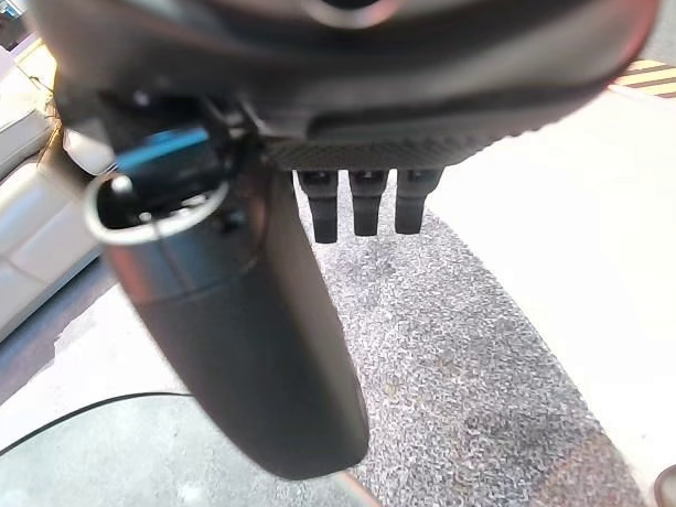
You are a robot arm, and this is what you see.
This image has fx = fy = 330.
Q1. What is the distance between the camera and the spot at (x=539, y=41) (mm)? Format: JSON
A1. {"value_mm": 49}

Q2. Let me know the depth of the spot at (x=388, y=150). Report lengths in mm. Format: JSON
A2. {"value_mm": 67}

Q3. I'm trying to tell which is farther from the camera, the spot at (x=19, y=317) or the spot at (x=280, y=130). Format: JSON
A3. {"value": "spot at (x=19, y=317)"}

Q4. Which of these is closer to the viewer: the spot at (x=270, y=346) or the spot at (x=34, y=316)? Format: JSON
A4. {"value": "spot at (x=270, y=346)"}

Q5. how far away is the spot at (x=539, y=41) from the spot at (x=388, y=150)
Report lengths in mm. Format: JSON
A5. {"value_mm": 28}

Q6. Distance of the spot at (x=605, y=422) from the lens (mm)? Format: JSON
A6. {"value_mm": 312}

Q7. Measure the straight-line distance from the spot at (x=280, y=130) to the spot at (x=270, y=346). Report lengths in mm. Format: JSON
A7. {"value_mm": 36}

